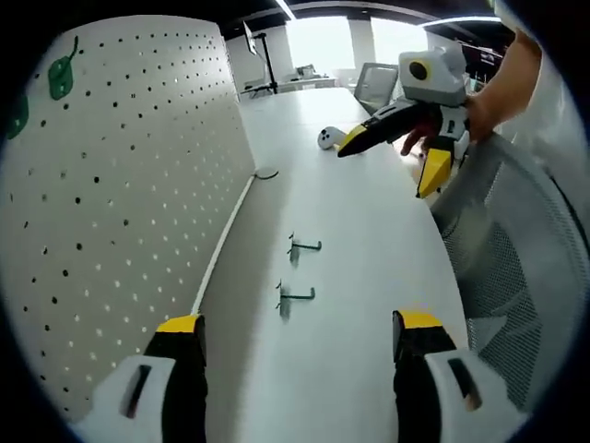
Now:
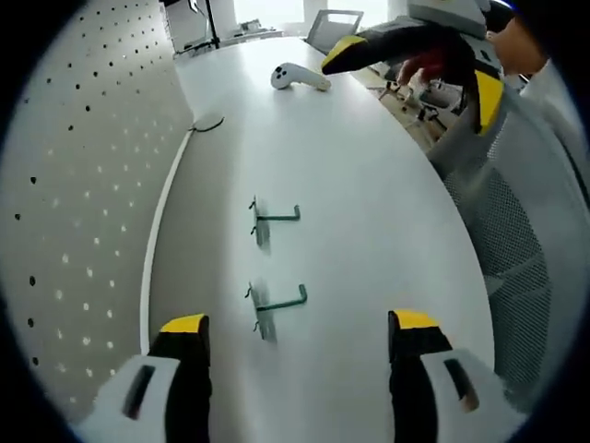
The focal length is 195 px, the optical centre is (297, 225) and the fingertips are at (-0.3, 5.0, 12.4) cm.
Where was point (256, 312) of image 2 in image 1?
[280, 298]
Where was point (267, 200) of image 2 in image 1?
[302, 235]
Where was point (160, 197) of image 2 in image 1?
[224, 228]
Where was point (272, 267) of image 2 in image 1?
[297, 274]
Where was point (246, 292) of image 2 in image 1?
[277, 285]
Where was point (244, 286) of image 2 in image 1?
[277, 282]
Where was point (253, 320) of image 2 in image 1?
[276, 301]
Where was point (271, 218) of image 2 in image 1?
[301, 246]
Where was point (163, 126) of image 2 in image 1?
[228, 164]
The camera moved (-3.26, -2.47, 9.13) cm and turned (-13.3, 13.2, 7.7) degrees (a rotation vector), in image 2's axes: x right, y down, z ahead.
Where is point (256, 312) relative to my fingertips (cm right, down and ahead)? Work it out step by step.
Same point in image 1: (280, 298)
Lens distortion: small
Corrected for the turn = (280, 298) rotated by (13.3, -13.2, -7.7) degrees = (242, 256)
Parallax in y = 256 − 312 = -56 px
Pixels from centre = 256 − 225 = 31 px
Depth = (focal length × move down − pixels from centre × move ahead) / parallax = (195 × (-2.47) − 31 × 9.13) / (-56) = (-481.65 − 283.03) / (-56) = -764.68 / (-56) = 13.7 cm
Right of the camera ≈ -3.2 cm
Down from the camera ≈ 6.7 cm
From the fingertips = (right, down, depth) − fingertips = (-3.2, 6.7, 13.7) − (-0.3, 5.0, 12.4) = (-2.9, 1.7, 1.3) cm
Between the fingers? maybe
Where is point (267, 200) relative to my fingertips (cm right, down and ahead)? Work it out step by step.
Same point in image 1: (302, 235)
Lens distortion: small
Corrected for the turn = (302, 235) rotated by (13.3, -13.2, -7.7) degrees = (254, 191)
Parallax in x = 254 − 267 = -13 px
Pixels from centre = 254 − 297 = -43 px
Depth = (focal length × move right − pixels from centre × move ahead) / parallax = (195 × (-3.26) − (-43) × 9.13) / (-13) = (-635.7 − (-392.59)) / (-13) = -243.11 / (-13) = 18.7 cm
Right of the camera = (x − centre x) × depth / focal length = (267 − 297) × 18.7 / 195 = -2.9 cm
Down from the camera = (y − centre y) × depth / focal length = (200 − 225) × 18.7 / 195 = -2.4 cm
From the fingertips = (right, down, depth) − fingertips = (-2.9, -2.4, 18.7) − (-0.3, 5.0, 12.4) = (-2.6, -7.4, 6.3) cm
Between the fingers? no
